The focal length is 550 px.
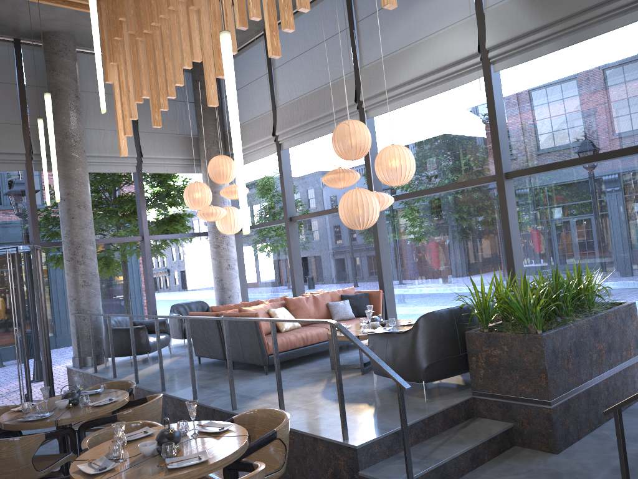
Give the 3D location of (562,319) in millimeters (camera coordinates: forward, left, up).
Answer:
(4538, -2003, -658)

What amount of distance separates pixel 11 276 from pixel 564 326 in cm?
727

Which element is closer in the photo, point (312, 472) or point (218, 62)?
point (312, 472)

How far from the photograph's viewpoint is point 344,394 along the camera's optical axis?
5.20m

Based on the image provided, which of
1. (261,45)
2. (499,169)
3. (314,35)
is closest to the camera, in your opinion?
(499,169)

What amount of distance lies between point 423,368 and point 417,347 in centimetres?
18

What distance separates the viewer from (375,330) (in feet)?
16.6

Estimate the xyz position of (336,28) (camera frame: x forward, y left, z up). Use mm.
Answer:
(8309, -267, 3172)

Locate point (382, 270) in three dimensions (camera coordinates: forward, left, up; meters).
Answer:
(7.89, -0.90, -0.45)

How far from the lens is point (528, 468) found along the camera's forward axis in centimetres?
398

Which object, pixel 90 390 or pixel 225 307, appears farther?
pixel 225 307

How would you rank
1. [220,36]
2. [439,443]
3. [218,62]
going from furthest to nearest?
1. [218,62]
2. [439,443]
3. [220,36]

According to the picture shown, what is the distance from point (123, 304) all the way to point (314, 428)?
1533 cm

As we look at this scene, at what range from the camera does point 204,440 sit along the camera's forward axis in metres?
3.59

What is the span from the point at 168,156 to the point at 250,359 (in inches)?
204

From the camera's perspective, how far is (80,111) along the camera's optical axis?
9031 millimetres

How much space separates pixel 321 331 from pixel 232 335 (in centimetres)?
112

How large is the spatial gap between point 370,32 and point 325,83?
111 centimetres

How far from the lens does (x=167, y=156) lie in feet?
34.0

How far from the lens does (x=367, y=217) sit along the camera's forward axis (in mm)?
6123

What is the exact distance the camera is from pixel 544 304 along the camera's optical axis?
15.4 feet

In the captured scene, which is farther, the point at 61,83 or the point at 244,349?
the point at 61,83

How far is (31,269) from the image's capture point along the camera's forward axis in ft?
37.5
